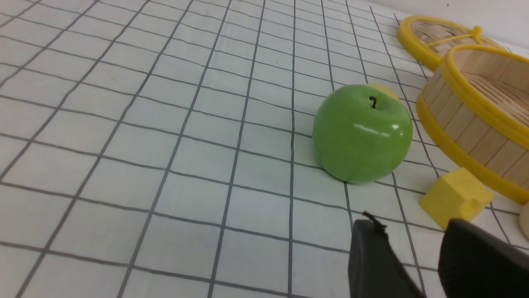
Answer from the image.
> How wide is the yellow cube, for grasping purposes? Tell me briefly.
Somewhere near 50 millimetres.
> The yellow cube is how far from the camera? Tell me briefly.
Roughly 304 millimetres.
